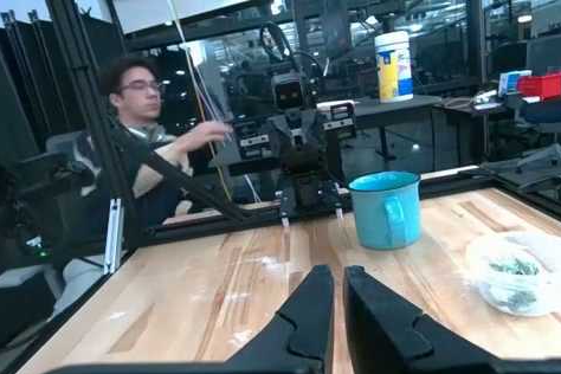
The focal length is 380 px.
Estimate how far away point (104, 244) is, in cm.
74.8
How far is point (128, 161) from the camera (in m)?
0.760
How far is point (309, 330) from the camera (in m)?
0.068
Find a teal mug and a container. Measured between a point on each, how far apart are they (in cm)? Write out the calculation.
Teal mug: at (382, 191), depth ≈ 53.6 cm
Container: at (392, 42), depth ≈ 125.0 cm
Offset in the image plane ≈ 56.1 cm
Depth offset = 125.0 − 53.6 = 71.4 cm
Distance = √(offset in the image plane² + depth offset²) = √(56.1² + 71.4²) = 90.8 cm
